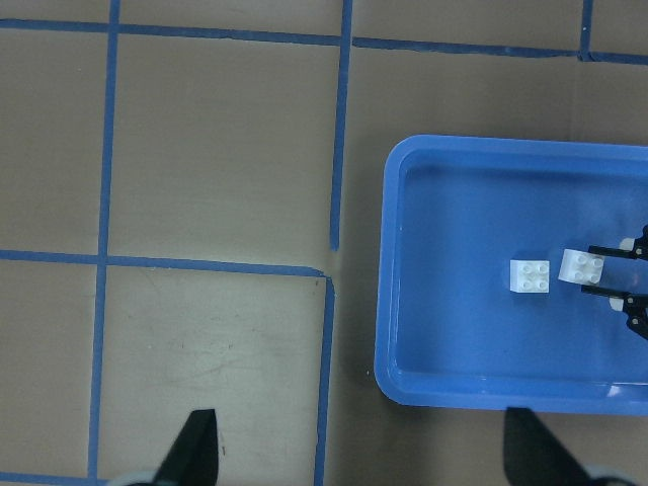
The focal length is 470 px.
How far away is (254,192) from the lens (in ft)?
1.62

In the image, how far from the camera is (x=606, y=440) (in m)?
0.50

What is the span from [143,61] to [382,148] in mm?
265

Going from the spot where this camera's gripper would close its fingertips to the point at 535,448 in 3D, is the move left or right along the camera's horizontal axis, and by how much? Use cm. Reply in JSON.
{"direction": "right", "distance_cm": 4.3}

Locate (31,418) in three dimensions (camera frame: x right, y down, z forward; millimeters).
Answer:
(-317, 187, 503)

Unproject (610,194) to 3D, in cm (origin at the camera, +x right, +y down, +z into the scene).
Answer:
(29.5, -5.2, 48.7)

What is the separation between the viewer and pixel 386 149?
0.49m

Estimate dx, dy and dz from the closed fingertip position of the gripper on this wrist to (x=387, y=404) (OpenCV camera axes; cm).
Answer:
(5.2, 11.2, 33.8)

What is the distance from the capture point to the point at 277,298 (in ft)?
1.63

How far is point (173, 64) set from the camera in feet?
1.61

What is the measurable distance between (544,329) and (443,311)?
0.351 feet

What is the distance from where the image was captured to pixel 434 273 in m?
0.49

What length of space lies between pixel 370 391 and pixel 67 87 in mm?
452

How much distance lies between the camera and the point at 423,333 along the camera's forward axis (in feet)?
1.62

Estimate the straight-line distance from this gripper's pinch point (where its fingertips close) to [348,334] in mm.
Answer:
339

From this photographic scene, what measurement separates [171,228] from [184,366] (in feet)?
0.48

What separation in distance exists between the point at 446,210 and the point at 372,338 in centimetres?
15.6

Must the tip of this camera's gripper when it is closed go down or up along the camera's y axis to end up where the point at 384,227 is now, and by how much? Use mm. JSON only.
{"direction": "up", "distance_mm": 75}

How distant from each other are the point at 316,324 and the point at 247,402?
11.1 centimetres

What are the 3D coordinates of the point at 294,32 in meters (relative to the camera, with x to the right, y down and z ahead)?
(-0.034, -0.220, 0.488)

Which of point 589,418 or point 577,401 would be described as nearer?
point 577,401

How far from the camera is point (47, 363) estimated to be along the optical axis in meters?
0.50

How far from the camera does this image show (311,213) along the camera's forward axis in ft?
1.62
